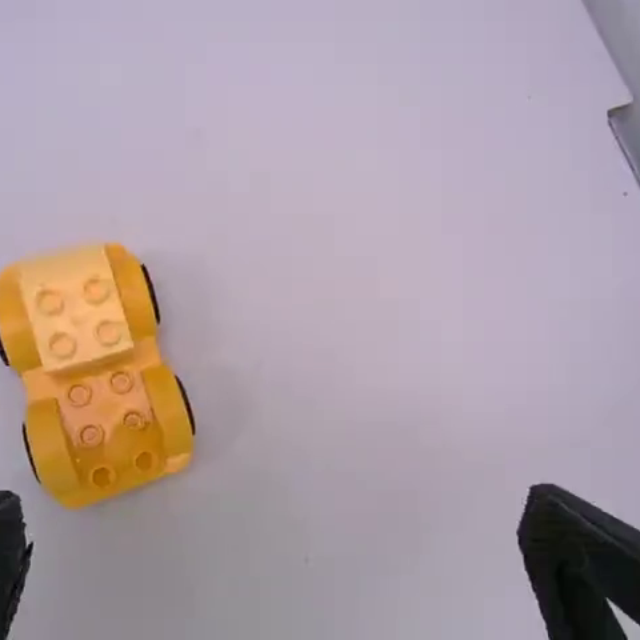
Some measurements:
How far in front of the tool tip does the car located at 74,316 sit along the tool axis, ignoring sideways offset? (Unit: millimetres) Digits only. 96
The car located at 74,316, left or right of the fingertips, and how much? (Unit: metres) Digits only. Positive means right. -0.071
